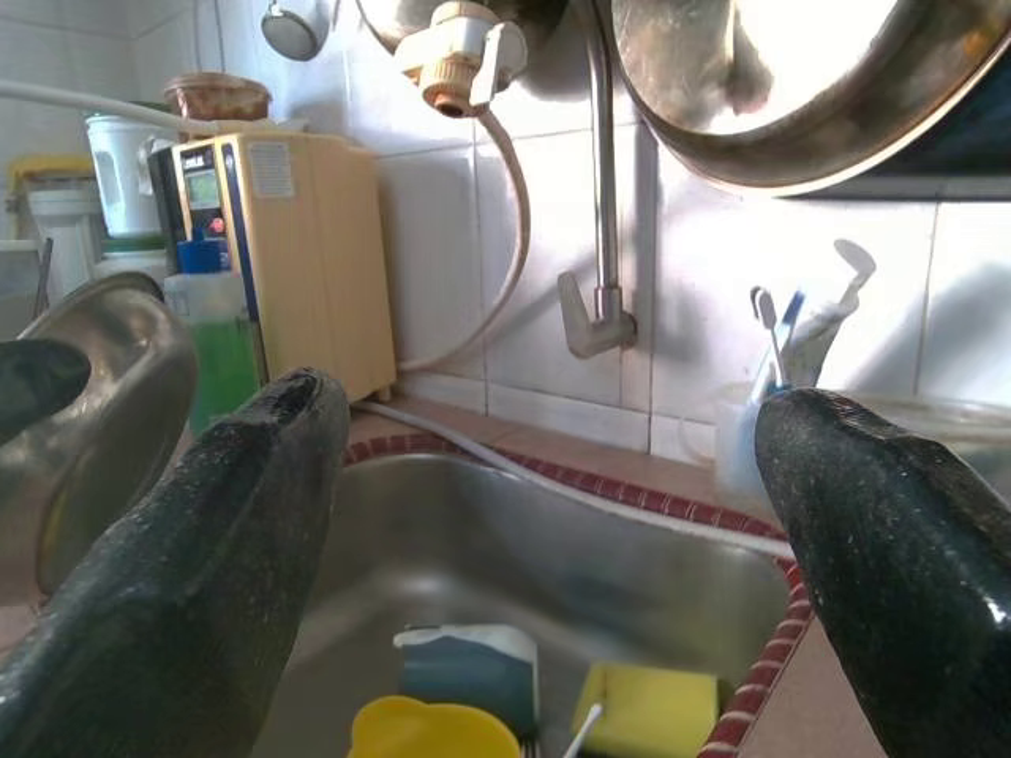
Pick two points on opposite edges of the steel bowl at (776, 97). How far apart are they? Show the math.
Real size ~ 19.0 cm
Edges: (634, 97), (964, 97)
Size in the image = 964 - 634 = 330 px
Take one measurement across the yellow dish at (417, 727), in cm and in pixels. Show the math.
Real size ~ 9.6 cm
Edges: (353, 727), (506, 727)
Size in the image = 506 - 353 = 153 px
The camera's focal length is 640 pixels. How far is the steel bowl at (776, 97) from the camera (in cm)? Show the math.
Distance from the camera = focal length * real size / size in the image = 640 * 19.0 / 330 = 36.8 cm
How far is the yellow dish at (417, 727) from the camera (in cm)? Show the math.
Distance from the camera = focal length * real size / size in the image = 640 * 9.6 / 153 = 40.2 cm
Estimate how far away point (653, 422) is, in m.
0.54
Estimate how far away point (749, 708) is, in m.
0.27
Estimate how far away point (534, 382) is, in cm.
61.8
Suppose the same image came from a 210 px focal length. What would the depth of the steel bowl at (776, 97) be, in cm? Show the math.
Distance from the camera = focal length * real size / size in the image = 210 * 19.0 / 330 = 12.1 cm
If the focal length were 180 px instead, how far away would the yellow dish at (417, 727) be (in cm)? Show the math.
Distance from the camera = focal length * real size / size in the image = 180 * 9.6 / 153 = 11.3 cm
